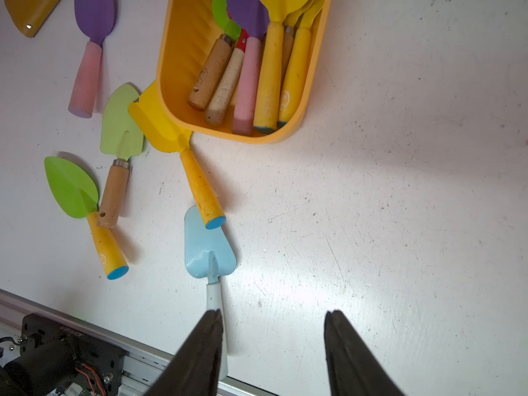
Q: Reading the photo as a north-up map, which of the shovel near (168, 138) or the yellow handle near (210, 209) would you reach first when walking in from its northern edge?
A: the shovel
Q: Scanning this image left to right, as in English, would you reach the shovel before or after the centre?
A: before
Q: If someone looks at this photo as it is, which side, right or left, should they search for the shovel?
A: left
